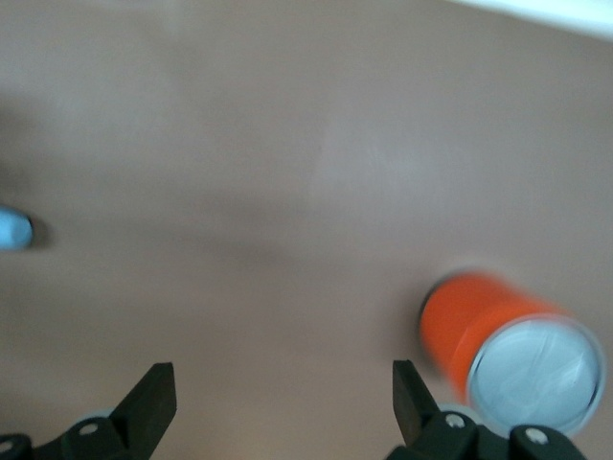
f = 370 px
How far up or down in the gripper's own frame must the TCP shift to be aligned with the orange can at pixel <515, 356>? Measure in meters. The gripper should go 0.132 m down.
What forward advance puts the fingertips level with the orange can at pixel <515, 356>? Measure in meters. I'd say 0.283 m.
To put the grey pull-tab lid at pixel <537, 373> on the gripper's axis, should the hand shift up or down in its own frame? Shift down.
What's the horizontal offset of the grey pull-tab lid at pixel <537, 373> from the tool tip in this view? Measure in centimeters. It comes to 30.3 cm to the right.
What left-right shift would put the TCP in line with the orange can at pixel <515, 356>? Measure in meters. About 0.274 m to the right.
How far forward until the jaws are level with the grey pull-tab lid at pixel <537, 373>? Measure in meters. Close to 0.281 m.
